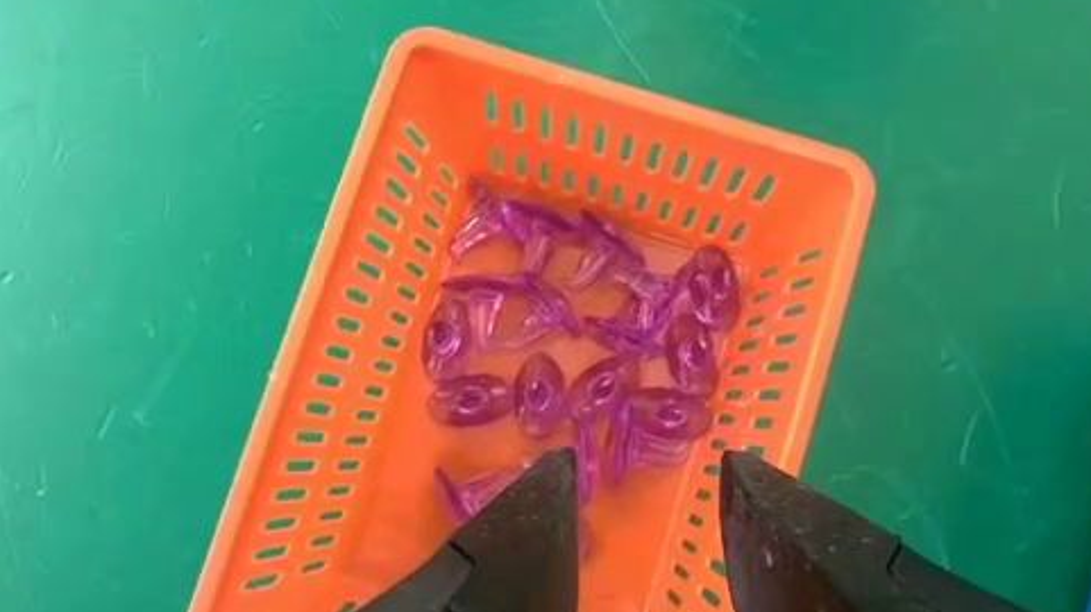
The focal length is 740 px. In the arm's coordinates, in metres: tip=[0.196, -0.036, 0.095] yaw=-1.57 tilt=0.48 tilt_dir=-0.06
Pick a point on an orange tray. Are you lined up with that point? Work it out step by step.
Orange tray: at (702, 177)
Spot straight below the gripper: (612, 466)
Gap right in the picture ~ 0.021 m
Gap up in the picture ~ 0.072 m
Picture right, in the arm's axes = (cos(yaw), sin(yaw)) = (cos(-1.57), sin(-1.57)) = (0.001, -1.000)
Picture up, in the arm's axes = (-sin(yaw), cos(yaw)) = (1.000, 0.001)
Move = gap right * picture right + gap up * picture up = 0.021 * (0.001, -1.000) + 0.072 * (1.000, 0.001) = (0.072, -0.021) m
New position = tip + move = (0.196, -0.036) + (0.072, -0.021) = (0.268, -0.057) m
Length of the move = sqrt(0.072**2 + (-0.021)**2) = 0.075 m
Lined up (within 0.02 m)? 0.075 >= 0.02, so no
